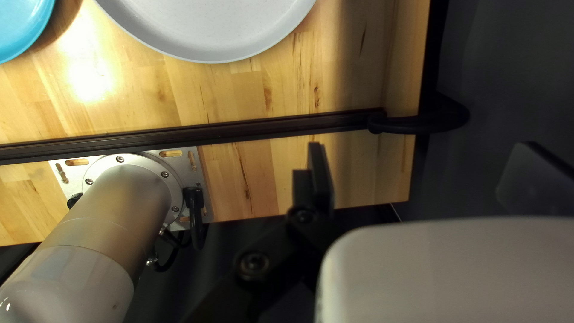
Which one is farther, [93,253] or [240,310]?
[93,253]

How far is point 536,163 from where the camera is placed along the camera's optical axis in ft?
0.415

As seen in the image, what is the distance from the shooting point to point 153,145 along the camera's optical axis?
1.285ft

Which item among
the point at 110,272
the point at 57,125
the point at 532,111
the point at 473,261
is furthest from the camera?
the point at 57,125

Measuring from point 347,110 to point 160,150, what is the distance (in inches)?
9.43

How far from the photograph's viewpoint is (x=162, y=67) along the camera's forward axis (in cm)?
35.6

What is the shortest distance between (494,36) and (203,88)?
0.345 m

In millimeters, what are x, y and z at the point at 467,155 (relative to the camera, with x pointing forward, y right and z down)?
(436, 253, -6)

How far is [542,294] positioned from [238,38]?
33.5cm

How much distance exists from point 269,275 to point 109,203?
293 millimetres

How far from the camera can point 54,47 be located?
0.340m

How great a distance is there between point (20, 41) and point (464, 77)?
1.719 feet

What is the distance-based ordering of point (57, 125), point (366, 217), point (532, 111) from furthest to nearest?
point (366, 217), point (57, 125), point (532, 111)

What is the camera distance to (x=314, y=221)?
10.0cm

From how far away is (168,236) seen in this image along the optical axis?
44.7 cm

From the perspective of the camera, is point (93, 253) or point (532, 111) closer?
point (93, 253)

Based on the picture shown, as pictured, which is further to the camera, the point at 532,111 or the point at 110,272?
the point at 532,111

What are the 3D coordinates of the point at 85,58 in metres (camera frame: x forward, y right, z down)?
(0.348, -0.218, -0.111)

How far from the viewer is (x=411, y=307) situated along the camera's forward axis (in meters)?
0.061

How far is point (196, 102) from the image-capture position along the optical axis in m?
0.378

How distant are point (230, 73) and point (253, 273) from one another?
1.011 feet

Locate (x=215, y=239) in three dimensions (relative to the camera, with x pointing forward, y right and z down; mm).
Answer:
(523, -112, 131)

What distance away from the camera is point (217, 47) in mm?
343
